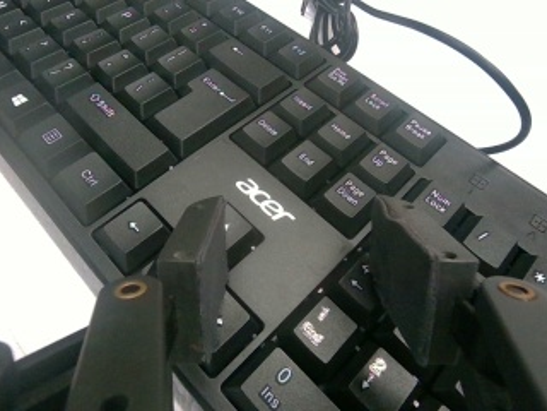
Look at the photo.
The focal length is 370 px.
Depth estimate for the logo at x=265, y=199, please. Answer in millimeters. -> 123
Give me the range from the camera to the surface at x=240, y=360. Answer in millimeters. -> 97
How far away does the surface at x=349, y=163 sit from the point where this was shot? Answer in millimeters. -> 133
